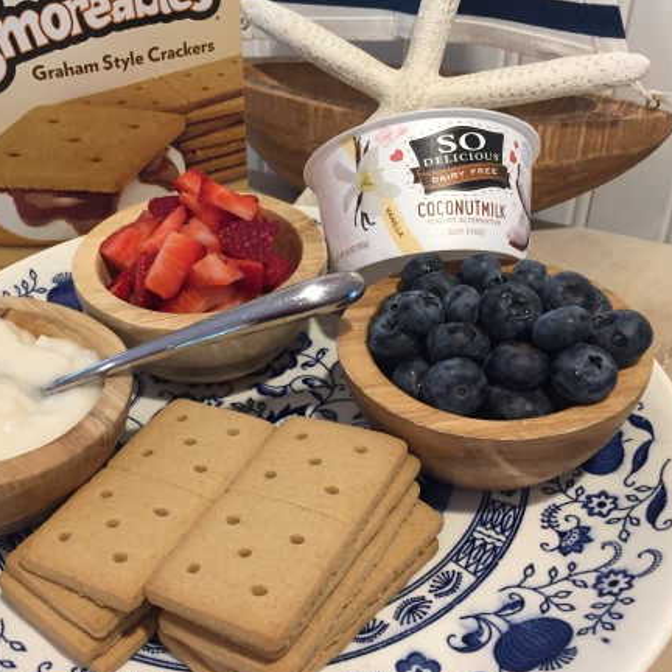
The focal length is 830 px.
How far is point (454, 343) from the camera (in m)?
0.26
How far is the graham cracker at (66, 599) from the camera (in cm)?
23.0
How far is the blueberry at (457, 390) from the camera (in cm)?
25.5
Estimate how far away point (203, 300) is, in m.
0.32
